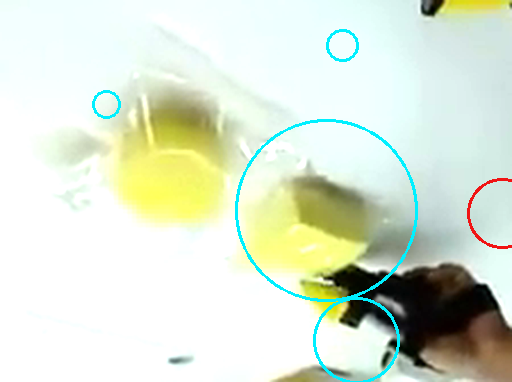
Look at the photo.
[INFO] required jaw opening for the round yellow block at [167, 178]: 0.08 m
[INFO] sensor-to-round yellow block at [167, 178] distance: 0.31 m
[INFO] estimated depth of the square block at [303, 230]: 0.36 m
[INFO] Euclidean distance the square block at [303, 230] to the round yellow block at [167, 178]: 0.12 m
